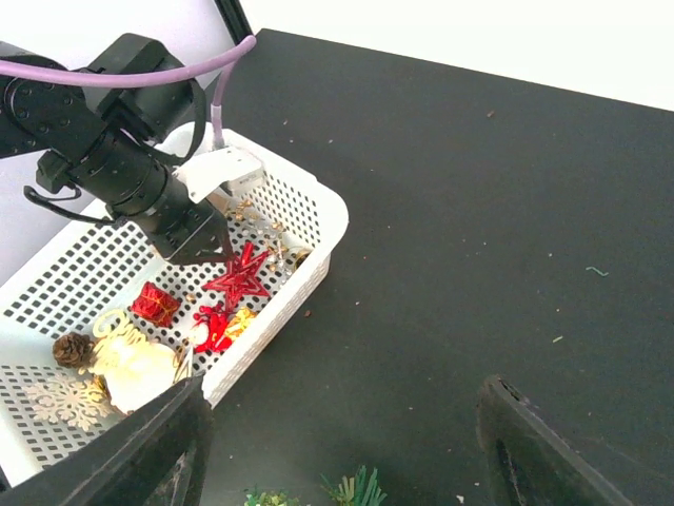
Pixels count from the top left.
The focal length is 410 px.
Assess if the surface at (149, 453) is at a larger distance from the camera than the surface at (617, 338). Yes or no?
no
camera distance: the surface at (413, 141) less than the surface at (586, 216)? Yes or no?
no
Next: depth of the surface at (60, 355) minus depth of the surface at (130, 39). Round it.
10 cm
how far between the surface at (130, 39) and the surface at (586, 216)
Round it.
46 cm
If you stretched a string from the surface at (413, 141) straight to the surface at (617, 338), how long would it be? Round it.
31 cm
